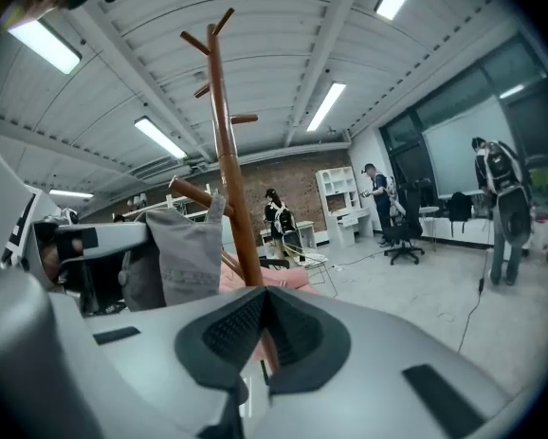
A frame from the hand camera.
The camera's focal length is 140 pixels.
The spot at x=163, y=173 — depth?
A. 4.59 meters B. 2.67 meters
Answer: B
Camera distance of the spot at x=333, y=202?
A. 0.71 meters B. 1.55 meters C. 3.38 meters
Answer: C
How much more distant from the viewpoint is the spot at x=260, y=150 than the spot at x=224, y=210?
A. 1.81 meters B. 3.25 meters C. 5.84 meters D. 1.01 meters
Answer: B
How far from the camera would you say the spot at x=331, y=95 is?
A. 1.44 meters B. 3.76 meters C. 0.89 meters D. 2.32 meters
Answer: A
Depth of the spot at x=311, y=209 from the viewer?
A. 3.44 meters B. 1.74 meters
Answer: A
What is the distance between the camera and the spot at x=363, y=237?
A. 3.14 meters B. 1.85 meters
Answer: A
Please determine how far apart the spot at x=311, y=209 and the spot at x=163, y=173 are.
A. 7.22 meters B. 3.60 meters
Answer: B
